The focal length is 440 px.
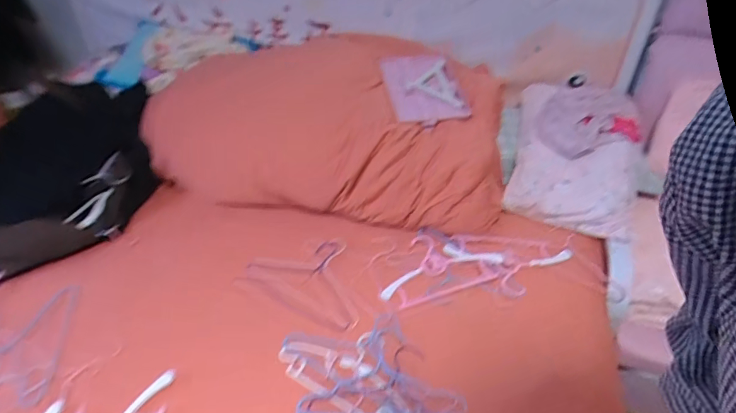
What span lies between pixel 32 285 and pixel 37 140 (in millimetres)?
639

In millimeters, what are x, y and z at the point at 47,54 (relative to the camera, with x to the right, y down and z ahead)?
(-1545, -734, 2116)

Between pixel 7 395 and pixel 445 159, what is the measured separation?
0.985 m

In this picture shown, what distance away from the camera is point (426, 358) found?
33.38 inches

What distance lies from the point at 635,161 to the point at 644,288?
329mm

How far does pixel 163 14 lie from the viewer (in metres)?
1.993

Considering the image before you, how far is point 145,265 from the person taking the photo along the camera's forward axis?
1074mm

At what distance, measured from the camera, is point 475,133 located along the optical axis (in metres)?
1.132

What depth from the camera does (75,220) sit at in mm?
1089

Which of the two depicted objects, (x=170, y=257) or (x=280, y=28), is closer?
(x=170, y=257)

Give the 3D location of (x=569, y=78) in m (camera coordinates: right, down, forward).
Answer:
(0.579, -0.369, 1.263)

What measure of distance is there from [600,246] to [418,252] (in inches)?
18.01

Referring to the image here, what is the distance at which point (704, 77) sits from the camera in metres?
1.027

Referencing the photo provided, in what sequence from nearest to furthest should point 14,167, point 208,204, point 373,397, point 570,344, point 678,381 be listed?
point 678,381
point 373,397
point 570,344
point 208,204
point 14,167

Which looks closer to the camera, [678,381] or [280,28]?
[678,381]

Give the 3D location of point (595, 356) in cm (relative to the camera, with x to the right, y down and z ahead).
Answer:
(46.6, 30.8, 90.1)

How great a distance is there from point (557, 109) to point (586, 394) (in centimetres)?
71.2

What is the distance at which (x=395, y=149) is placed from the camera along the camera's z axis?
106.5 cm

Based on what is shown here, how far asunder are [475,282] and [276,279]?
1.470 ft

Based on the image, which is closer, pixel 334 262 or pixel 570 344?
pixel 570 344

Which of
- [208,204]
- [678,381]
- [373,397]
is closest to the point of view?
[678,381]

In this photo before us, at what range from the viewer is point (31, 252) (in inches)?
41.35

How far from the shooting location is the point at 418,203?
1066 mm
